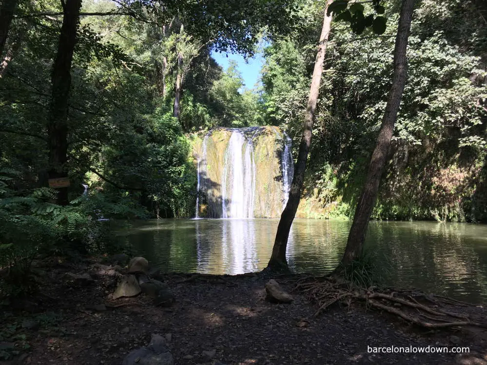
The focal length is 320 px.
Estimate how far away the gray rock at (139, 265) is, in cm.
417.2
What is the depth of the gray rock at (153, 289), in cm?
382.6
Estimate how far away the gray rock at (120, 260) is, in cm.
539.5
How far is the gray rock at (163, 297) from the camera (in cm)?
367.4
